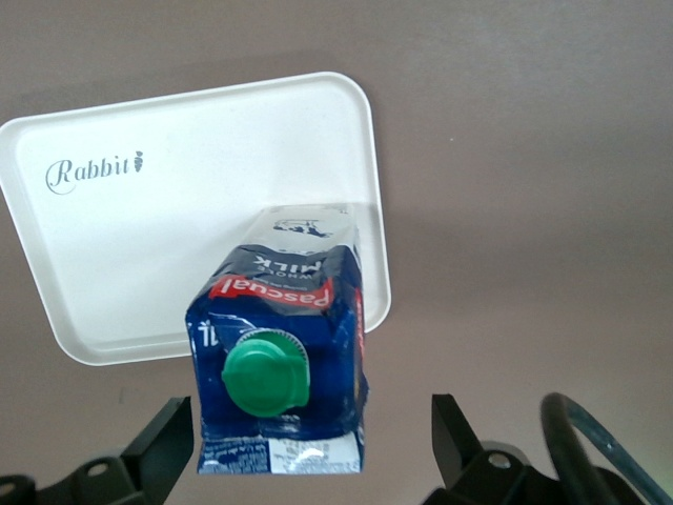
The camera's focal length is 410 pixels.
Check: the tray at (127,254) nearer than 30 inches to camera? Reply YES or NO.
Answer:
YES.
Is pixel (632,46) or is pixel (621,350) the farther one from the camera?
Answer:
pixel (621,350)
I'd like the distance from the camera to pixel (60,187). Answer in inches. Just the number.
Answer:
13.3
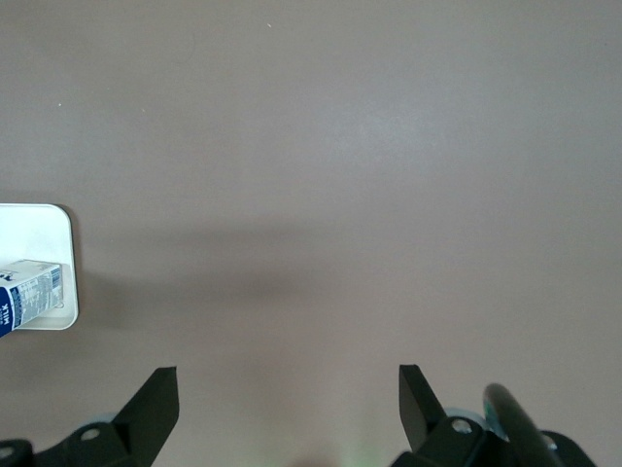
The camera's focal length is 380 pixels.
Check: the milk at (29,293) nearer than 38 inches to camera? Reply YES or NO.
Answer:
YES.
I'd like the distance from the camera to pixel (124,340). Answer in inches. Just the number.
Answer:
26.1
